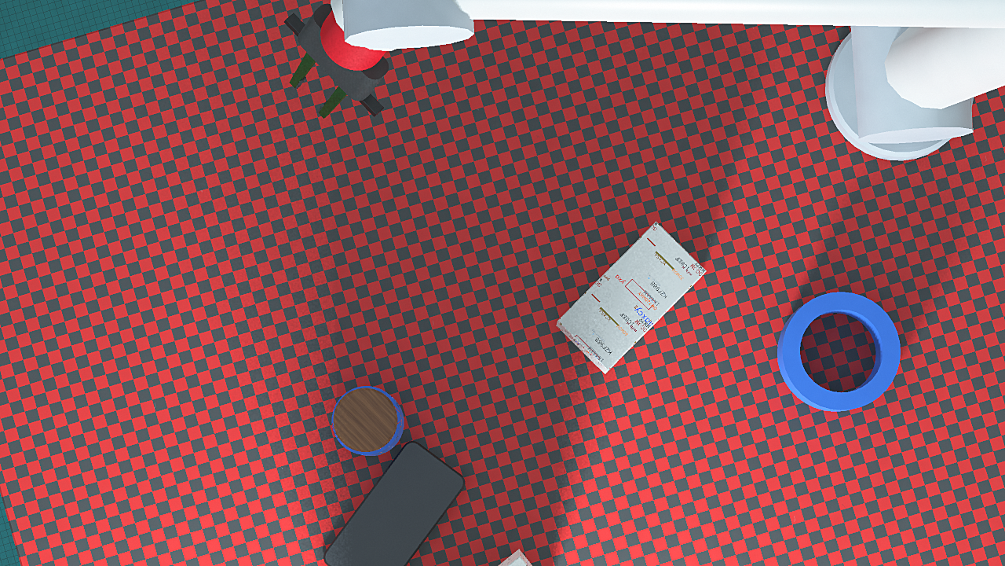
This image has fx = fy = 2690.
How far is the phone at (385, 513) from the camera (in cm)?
250.3
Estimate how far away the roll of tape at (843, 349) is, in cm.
247.0
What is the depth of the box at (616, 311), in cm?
244.5
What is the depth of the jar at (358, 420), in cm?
246.3
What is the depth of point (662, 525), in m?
2.50
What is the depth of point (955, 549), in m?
2.50
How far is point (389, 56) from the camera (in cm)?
253.5
